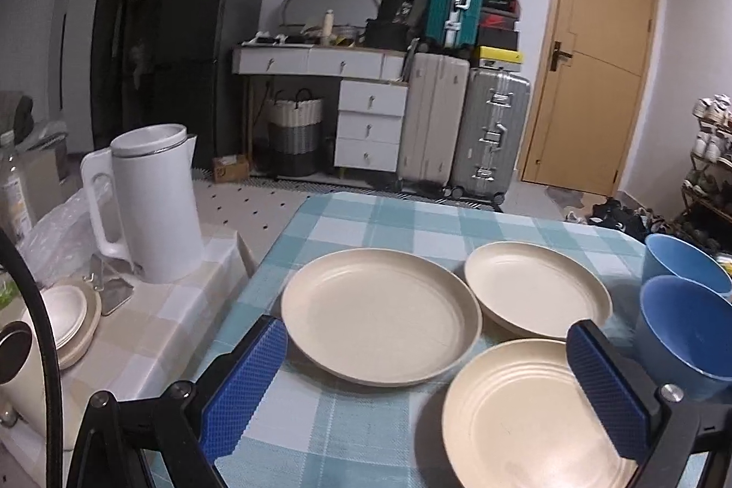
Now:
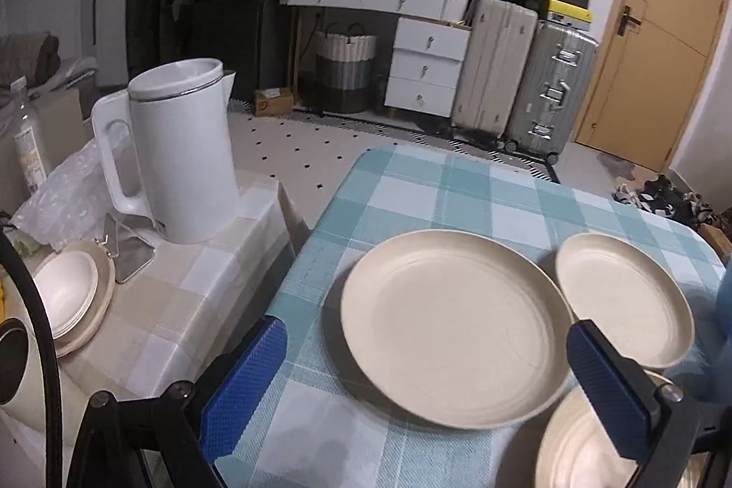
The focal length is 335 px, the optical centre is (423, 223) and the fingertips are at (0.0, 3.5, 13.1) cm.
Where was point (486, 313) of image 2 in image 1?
[403, 308]
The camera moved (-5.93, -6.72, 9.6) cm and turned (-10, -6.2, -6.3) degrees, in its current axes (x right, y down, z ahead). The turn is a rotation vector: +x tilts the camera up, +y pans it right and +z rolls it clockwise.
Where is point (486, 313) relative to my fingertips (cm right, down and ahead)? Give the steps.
In image 1: (403, 308)
Lens distortion: small
With the camera's turn undone = (403, 308) rotated by (10, 6.2, 6.3) degrees = (434, 247)
Disparity in y = 247 − 313 = -66 px
Pixels from centre = 247 − 223 = 24 px
Depth = (focal length × move down − pixels from centre × move ahead) ÷ disparity = (335 × (-6.72) − 24 × 9.6) ÷ (-66) = (-2251.2 − 230.4) ÷ (-66) = -2481.6 ÷ (-66) = 37.6 cm
Right of the camera ≈ 7.3 cm
Down from the camera ≈ 10.6 cm
Offset = (right, down, depth) − fingertips = (7.3, 10.6, 37.6) − (0.0, 3.5, 13.1) = (7.3, 7.1, 24.5) cm
If I closed now, would that point be between the fingertips? no
